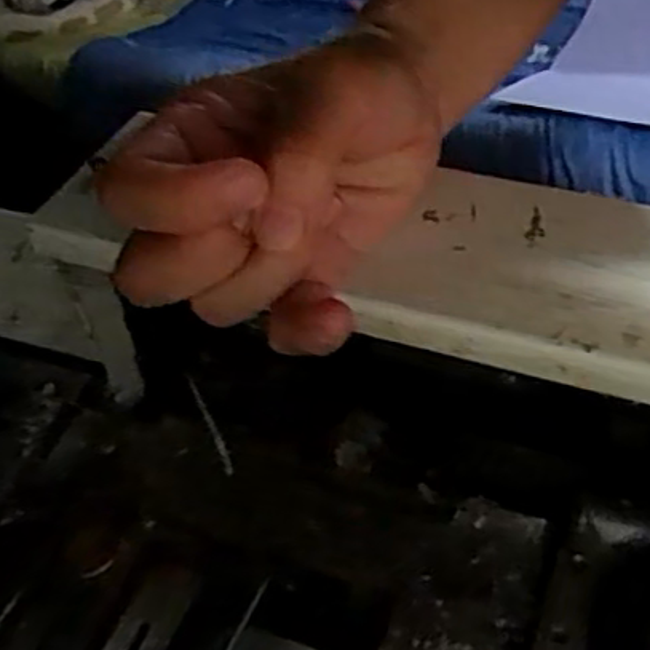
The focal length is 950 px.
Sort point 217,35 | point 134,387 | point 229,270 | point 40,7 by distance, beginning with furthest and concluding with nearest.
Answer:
point 217,35, point 40,7, point 134,387, point 229,270

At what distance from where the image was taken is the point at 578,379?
288mm

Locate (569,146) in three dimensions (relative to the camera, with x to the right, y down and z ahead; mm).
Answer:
(320, -233, 1203)

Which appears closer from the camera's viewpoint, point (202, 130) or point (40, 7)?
point (202, 130)

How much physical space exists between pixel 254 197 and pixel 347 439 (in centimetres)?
15.6

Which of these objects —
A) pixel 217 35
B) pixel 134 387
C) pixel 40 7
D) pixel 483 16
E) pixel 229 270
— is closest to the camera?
pixel 229 270

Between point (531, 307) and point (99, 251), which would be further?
point (99, 251)

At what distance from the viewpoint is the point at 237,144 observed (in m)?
0.287

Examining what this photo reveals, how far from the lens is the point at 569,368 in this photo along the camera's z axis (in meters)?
0.290

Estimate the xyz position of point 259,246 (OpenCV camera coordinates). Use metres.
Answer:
(-0.018, -0.022, 0.264)

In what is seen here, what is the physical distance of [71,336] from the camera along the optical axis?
1.562ft

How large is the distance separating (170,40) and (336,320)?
146.5cm

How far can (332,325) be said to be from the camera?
25.6cm

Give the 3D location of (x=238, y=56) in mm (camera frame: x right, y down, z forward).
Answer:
(-153, -473, 1658)

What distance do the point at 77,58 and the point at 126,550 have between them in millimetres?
1276

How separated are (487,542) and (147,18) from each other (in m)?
1.577

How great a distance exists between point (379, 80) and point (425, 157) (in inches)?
1.87

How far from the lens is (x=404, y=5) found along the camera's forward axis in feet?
1.072

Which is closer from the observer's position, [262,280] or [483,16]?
[262,280]

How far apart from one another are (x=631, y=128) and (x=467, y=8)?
92.8cm

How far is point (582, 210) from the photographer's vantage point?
0.326m

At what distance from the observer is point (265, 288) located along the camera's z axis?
276 mm

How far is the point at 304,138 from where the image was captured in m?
0.256
